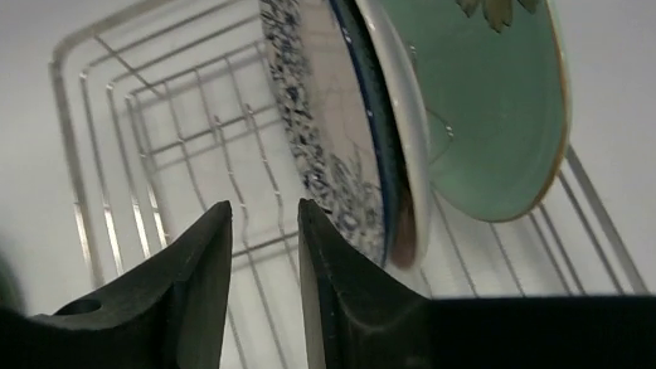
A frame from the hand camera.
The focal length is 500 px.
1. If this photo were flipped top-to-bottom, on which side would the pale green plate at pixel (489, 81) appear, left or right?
right
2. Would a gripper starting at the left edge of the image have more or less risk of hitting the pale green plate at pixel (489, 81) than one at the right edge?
less
